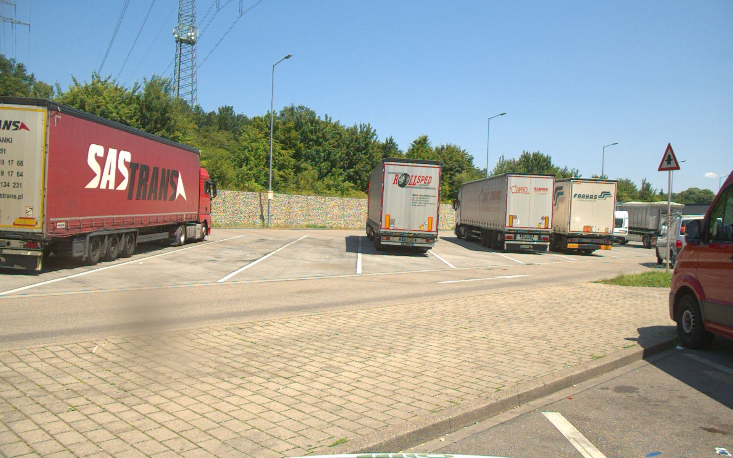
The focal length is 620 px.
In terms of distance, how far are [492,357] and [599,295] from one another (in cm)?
668

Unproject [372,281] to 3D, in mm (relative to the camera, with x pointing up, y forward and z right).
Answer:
(-1408, 16198, -15)

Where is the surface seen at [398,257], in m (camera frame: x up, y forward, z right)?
(-1.28, 25.96, 1.10)

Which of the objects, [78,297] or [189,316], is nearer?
[189,316]

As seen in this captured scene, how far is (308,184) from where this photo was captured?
179 feet

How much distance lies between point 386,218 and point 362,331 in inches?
733

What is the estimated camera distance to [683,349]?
7.94 metres

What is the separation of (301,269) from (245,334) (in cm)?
1178

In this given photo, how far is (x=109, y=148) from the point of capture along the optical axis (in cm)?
1815

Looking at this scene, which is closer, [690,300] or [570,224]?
[690,300]

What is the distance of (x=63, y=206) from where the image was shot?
15.5 meters

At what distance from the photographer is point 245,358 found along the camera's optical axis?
20.6 ft

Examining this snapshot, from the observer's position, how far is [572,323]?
901cm

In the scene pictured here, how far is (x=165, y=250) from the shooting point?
23.7m

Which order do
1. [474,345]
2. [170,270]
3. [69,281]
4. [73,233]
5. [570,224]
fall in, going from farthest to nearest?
[570,224] > [170,270] > [73,233] > [69,281] > [474,345]

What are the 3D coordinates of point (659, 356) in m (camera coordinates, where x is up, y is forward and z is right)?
(-1.51, 7.45, 3.47)

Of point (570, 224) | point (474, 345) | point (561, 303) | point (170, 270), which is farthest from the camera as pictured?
point (570, 224)

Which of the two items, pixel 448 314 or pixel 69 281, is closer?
pixel 448 314

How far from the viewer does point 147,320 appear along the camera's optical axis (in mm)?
9062

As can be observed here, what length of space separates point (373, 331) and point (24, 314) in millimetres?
5733

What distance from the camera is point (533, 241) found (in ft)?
106

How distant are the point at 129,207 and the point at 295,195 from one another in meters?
31.3

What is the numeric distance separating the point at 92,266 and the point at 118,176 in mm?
3004
